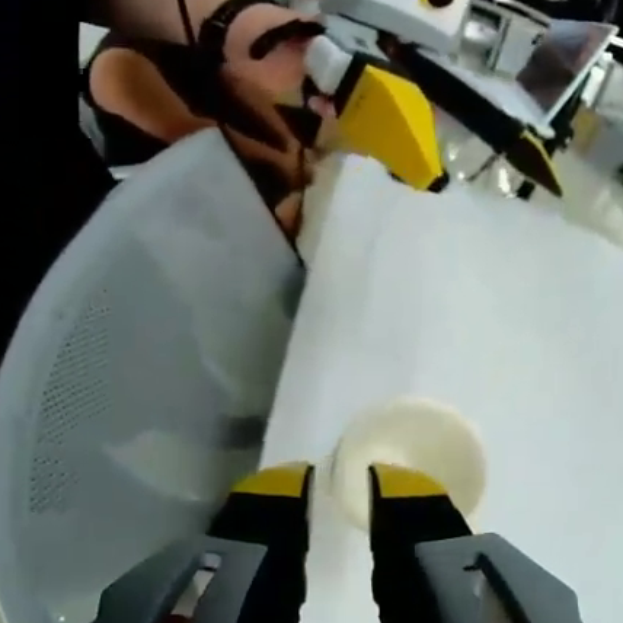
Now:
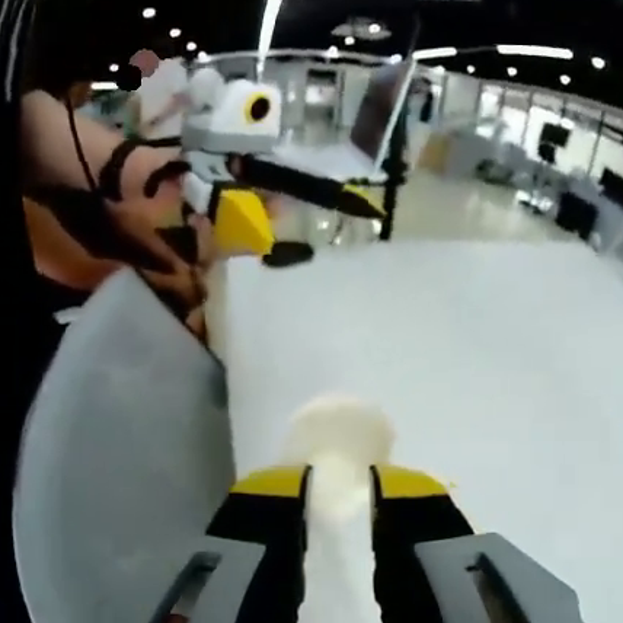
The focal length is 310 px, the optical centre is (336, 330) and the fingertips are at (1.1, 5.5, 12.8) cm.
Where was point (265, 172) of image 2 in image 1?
[427, 73]
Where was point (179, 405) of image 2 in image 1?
[241, 296]
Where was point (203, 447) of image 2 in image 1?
[255, 349]
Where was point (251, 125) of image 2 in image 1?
[423, 9]
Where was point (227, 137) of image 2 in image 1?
[388, 10]
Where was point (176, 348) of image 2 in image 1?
[255, 232]
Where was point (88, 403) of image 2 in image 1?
[125, 268]
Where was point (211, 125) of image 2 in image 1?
out of view
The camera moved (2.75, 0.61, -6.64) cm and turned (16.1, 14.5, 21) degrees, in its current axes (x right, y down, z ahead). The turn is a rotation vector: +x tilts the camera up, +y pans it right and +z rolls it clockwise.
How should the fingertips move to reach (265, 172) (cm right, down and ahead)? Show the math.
In image 1: (427, 73)
Lens distortion: too large to triangulate
Depth ~ 23.8 cm
Right of the camera ~ -6.2 cm
Down from the camera ~ -13.7 cm
Offset = (right, down, depth) - fingertips = (-6.2, -13.7, 23.8) - (1.1, 5.5, 12.8) = (-7.3, -19.2, 11.0) cm
Is that point where the fingertips would close? no
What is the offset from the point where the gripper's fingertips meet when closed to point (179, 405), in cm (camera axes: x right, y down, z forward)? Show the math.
In image 1: (241, 296)
Lens distortion: too large to triangulate
Depth ~ 28.4 cm
Right of the camera ~ -16.2 cm
Down from the camera ~ 7.7 cm
Offset = (right, down, depth) - fingertips = (-16.2, 7.7, 28.4) - (1.1, 5.5, 12.8) = (-17.3, 2.2, 15.6) cm
Is that point where the fingertips would close? no
